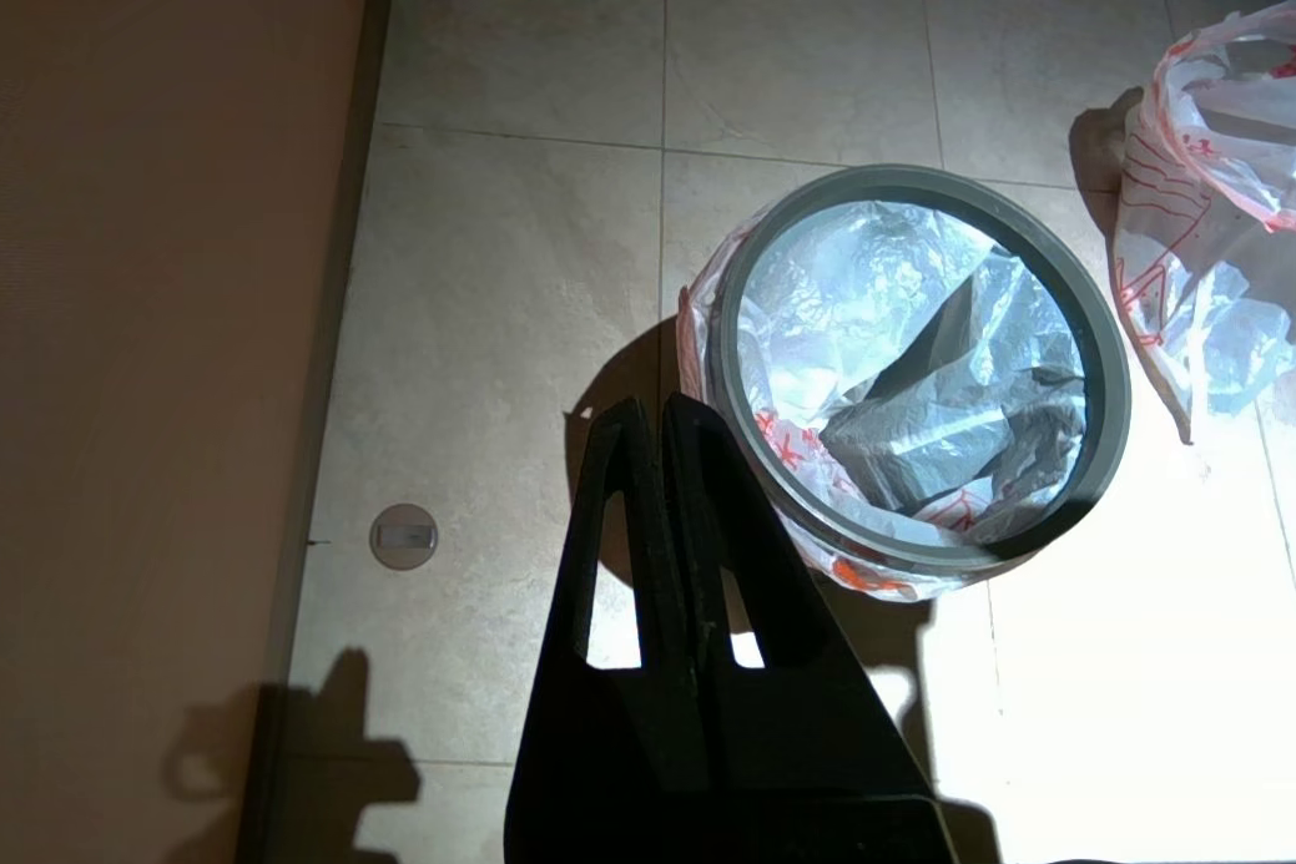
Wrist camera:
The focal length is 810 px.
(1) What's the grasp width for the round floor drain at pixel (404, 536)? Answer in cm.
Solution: My estimate is 5.9 centimeters.
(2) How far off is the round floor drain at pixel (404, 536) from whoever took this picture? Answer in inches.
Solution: I'd estimate 27.6 inches.
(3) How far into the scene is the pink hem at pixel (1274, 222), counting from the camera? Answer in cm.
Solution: About 69.9 centimeters.
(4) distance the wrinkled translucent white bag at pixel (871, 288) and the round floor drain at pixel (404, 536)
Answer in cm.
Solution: The distance is about 42.3 centimeters.
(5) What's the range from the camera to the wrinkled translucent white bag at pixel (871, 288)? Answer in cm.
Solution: The camera is 54.0 centimeters from the wrinkled translucent white bag at pixel (871, 288).
